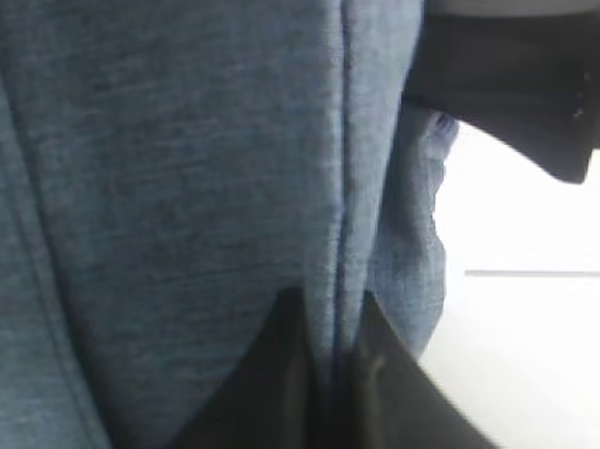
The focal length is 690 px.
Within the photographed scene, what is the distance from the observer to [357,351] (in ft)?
0.319

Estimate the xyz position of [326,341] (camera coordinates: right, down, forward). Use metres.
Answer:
(0.004, 0.018, 0.107)

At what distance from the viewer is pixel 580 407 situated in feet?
3.611

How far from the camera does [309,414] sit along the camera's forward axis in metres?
0.097

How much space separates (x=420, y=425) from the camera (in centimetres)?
7.9

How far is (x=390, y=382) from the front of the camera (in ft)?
0.291

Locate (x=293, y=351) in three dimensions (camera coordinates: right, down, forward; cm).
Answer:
(-0.1, 1.7, 9.7)

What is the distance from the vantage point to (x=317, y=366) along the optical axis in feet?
0.347

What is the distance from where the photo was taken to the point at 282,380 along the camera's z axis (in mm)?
90

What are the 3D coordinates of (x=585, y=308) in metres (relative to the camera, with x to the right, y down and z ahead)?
(0.402, 0.118, 0.992)

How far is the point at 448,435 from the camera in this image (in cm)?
7.7

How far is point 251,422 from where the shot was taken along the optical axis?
0.266 feet
